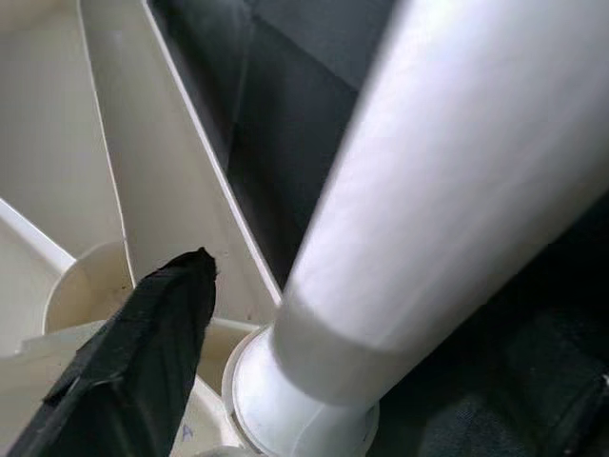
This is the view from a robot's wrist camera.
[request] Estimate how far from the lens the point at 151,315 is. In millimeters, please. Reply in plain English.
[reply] The distance between the lens and the point at 151,315 is 67mm.
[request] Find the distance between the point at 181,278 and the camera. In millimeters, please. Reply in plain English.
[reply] The z-distance from the camera to the point at 181,278 is 82mm.
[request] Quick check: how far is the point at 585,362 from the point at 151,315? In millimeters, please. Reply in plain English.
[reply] The direct distance between the point at 585,362 and the point at 151,315 works out to 83mm.
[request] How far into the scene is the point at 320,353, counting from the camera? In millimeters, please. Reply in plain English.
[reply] Seen from the camera, the point at 320,353 lies at a depth of 83mm.
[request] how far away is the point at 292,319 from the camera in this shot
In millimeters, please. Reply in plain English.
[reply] The distance from the camera to the point at 292,319 is 89mm.
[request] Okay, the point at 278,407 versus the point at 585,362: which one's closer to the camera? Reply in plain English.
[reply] Between the point at 585,362 and the point at 278,407, the nearer to the camera turns out to be the point at 585,362.
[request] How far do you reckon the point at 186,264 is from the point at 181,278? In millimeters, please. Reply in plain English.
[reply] The 3D distance between the point at 186,264 and the point at 181,278 comes to 9mm.
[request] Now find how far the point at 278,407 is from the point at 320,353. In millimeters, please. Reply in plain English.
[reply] The point at 278,407 lies at a distance from the point at 320,353 of about 25mm.
